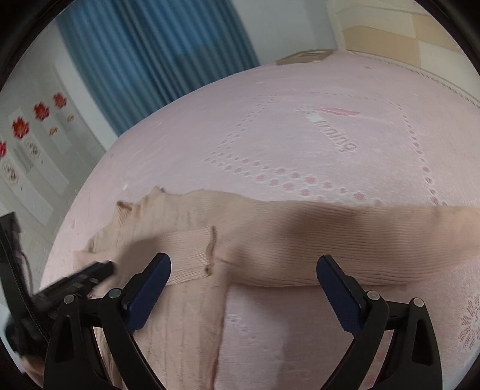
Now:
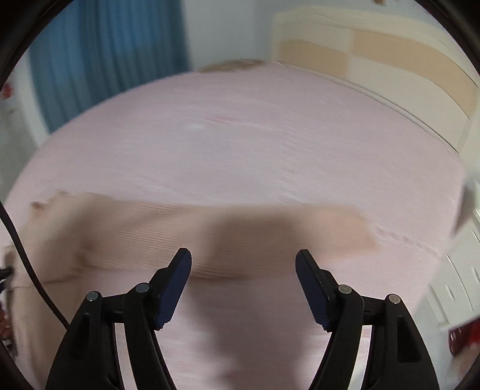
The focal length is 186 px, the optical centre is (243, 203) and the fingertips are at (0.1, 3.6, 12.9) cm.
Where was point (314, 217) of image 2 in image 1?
[462, 219]
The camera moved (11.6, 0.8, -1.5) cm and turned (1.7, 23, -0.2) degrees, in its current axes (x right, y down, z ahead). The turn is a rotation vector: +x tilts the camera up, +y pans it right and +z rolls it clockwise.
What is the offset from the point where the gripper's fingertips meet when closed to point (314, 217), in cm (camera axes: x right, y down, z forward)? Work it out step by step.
In image 1: (462, 219)
Lens distortion: too large to triangulate
Depth: about 22.7 cm
Right of the camera: about 9.2 cm
Down from the camera: about 1.8 cm
Offset = (right, down, depth) - fingertips = (9.2, 1.8, 22.7) - (0.1, 3.6, 12.9) = (9.1, -1.8, 9.8) cm
Would the fingertips close on that exact spot? no
